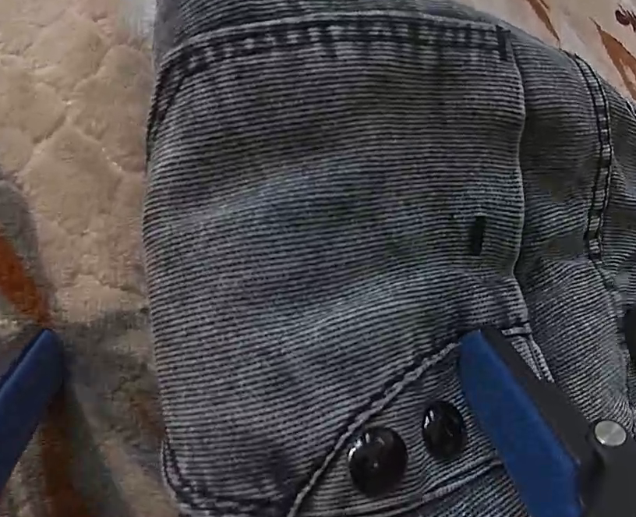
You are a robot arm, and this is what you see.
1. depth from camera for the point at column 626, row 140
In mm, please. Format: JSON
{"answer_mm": 140}
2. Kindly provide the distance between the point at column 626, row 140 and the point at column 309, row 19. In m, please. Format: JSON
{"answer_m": 0.121}
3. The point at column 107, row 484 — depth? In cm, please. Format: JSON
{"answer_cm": 10.0}
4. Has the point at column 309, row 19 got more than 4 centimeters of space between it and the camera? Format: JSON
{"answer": true}
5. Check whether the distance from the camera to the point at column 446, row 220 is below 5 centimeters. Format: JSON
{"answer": false}
